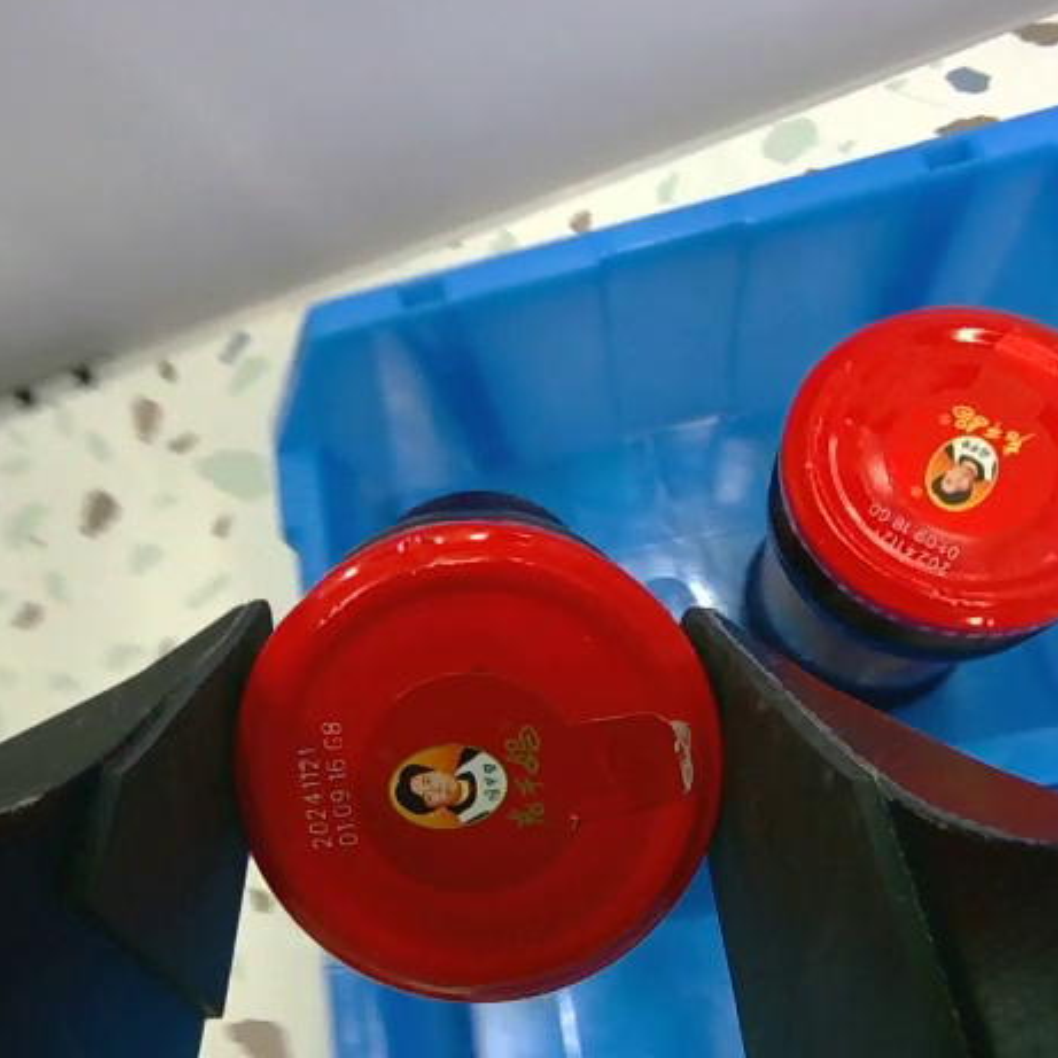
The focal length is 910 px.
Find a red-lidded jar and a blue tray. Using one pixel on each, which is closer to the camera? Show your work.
Red-lidded jar: at (967, 473), depth ≈ 16.9 cm
Blue tray: at (604, 375), depth ≈ 27.4 cm
Compare the depths: 16.9 < 27.4
Closer to the camera: red-lidded jar
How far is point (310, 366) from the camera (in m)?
0.243
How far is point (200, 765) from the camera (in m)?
0.107
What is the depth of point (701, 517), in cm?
31.5
